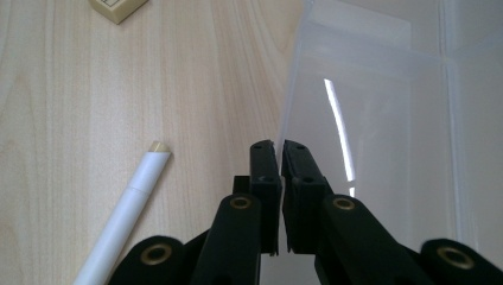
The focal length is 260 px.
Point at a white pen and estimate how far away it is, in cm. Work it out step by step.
Position in the image: (127, 210)
Edges: (113, 211), (135, 222)
Size in the image = sqrt((135 - 113)^2 + (222 - 211)^2) = 25 px
Real size: about 1.2 cm
Distance = focal length * real size / size in the image = 260 * 1.2 / 25 = 12.5 cm
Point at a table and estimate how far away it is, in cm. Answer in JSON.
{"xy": [89, 107], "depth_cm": 15.3}
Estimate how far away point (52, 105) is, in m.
0.15
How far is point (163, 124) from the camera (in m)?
0.16
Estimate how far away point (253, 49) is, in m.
0.19
